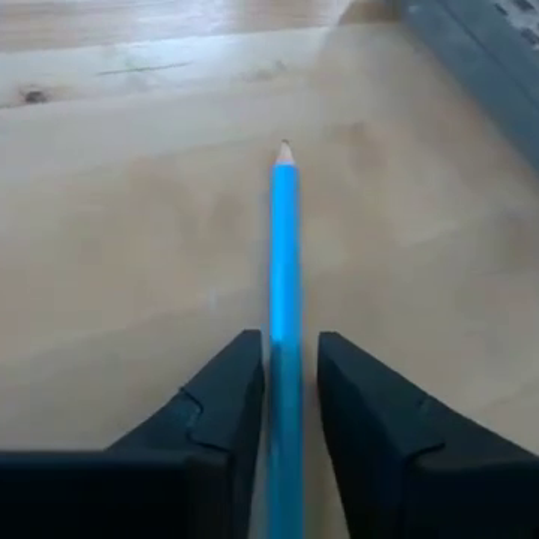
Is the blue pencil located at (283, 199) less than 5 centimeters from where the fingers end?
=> Yes.
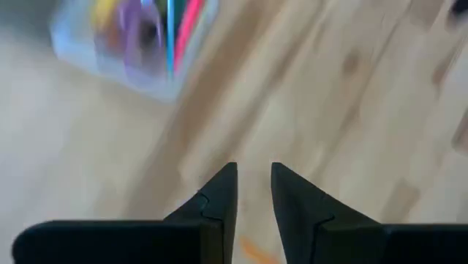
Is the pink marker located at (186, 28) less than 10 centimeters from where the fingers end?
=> No.
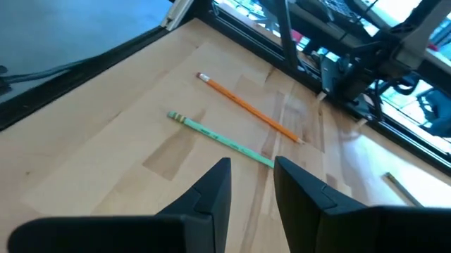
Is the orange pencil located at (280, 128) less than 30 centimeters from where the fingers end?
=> Yes.
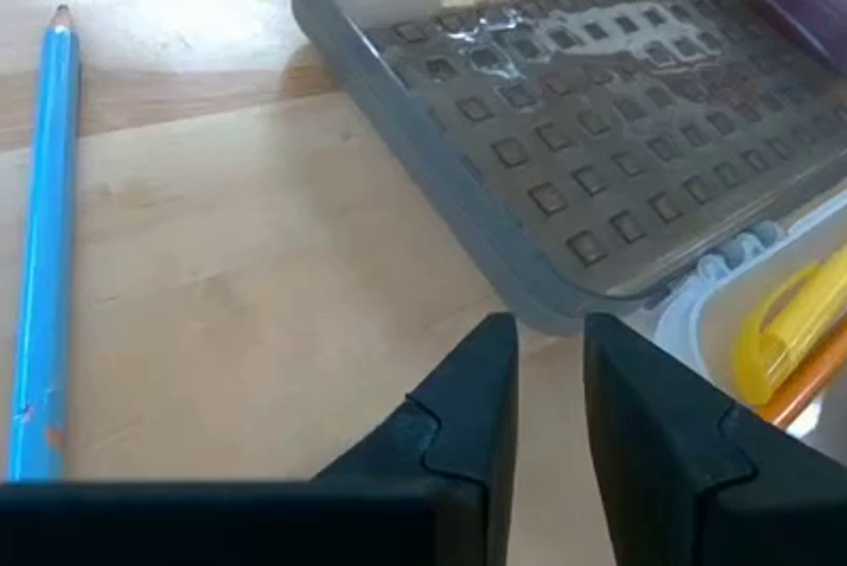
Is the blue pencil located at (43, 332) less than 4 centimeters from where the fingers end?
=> No.
